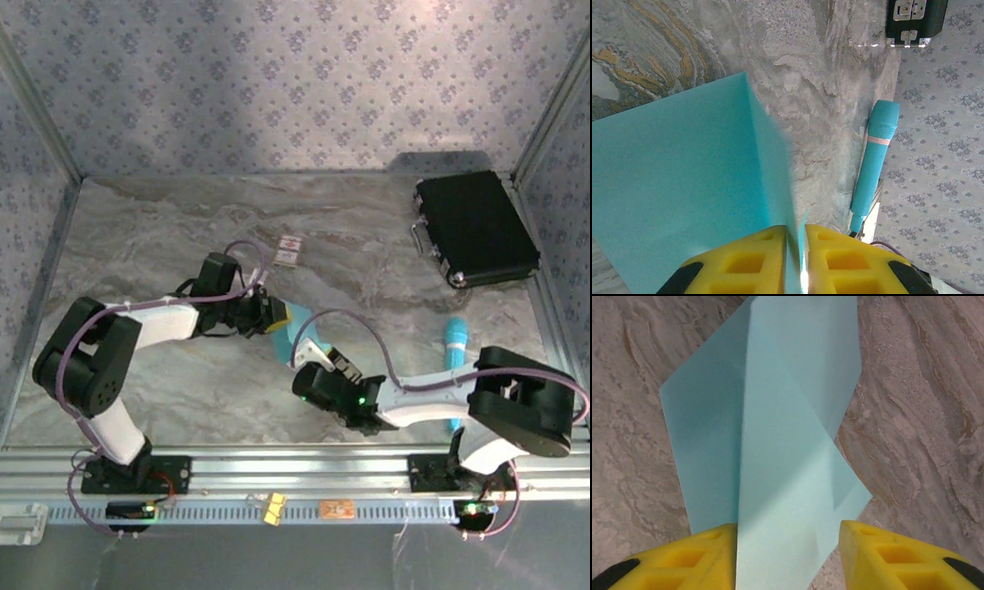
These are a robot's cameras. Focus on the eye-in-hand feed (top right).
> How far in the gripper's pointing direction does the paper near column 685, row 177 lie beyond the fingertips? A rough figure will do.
~0.03 m
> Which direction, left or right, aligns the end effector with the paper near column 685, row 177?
left
